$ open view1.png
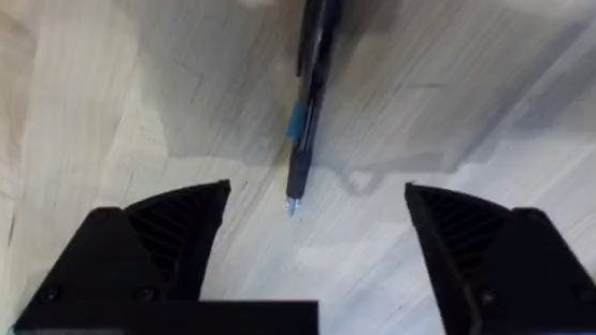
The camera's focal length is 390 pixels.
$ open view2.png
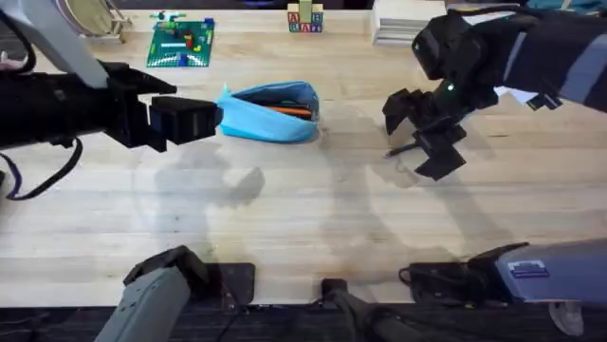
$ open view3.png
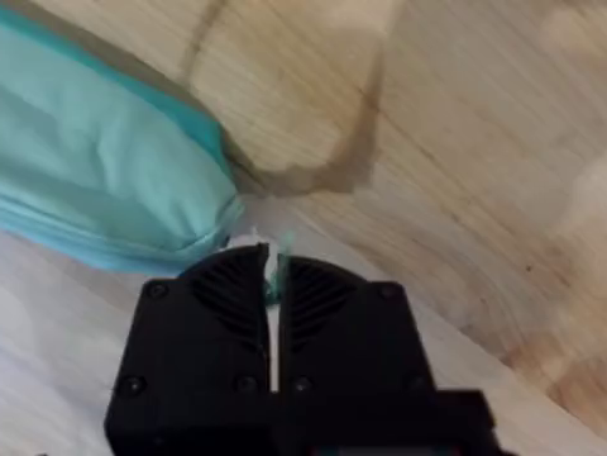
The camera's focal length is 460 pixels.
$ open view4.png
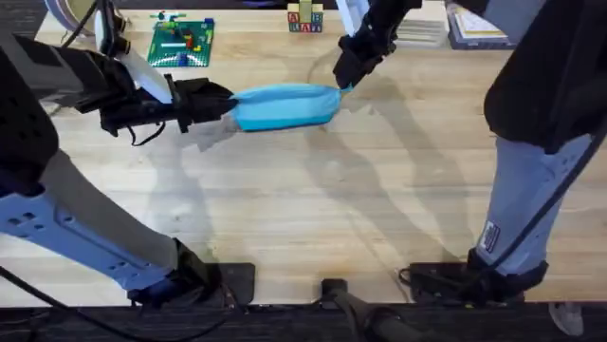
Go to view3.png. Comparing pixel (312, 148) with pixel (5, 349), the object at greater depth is pixel (5, 349).
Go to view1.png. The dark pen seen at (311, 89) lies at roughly 19 cm from the camera.
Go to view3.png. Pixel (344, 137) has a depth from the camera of 22 cm.
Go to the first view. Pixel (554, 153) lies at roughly 22 cm from the camera.
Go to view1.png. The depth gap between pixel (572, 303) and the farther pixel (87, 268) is 4 cm.
